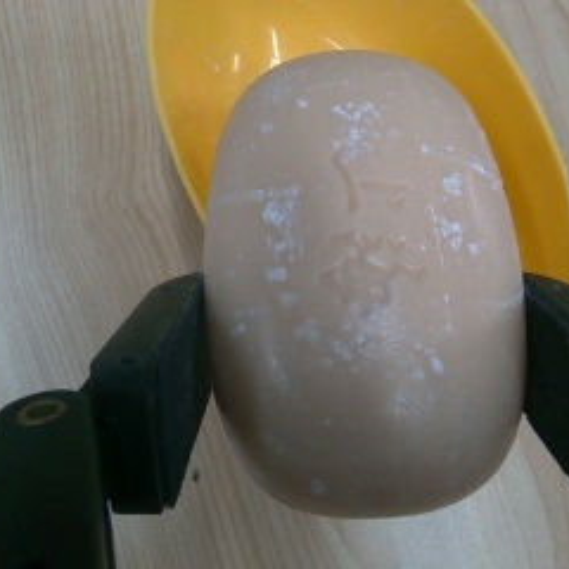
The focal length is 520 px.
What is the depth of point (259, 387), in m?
0.078
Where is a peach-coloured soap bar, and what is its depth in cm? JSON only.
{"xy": [363, 273], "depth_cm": 7.4}
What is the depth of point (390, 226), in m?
0.076
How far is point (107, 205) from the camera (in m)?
0.160
